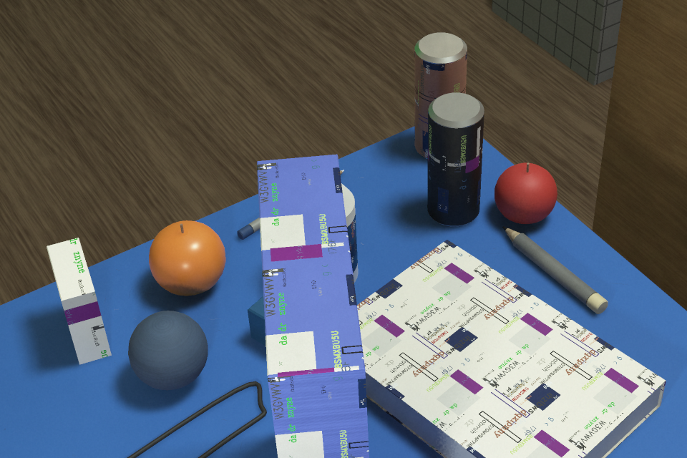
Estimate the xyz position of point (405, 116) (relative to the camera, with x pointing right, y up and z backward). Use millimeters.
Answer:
(132, 240, -2576)

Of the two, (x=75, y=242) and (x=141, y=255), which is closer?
(x=75, y=242)

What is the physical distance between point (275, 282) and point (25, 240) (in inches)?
66.54

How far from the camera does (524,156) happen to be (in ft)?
8.080

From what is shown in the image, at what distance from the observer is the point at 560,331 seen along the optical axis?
1064 mm

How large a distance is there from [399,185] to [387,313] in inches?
8.60

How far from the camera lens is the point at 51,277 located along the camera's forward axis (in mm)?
2262

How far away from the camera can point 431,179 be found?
1190 millimetres

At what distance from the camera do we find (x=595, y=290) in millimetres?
1128

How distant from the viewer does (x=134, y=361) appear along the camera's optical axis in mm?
1044

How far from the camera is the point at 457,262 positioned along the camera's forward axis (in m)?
1.132

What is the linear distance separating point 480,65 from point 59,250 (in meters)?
1.746

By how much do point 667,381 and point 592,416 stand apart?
0.347 ft

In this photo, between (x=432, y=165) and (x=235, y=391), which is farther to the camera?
(x=432, y=165)

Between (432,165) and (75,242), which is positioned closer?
(75,242)

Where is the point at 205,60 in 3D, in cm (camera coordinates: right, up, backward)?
(-31.6, 38.4, -275.9)

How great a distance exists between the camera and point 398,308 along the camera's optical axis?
109.3cm
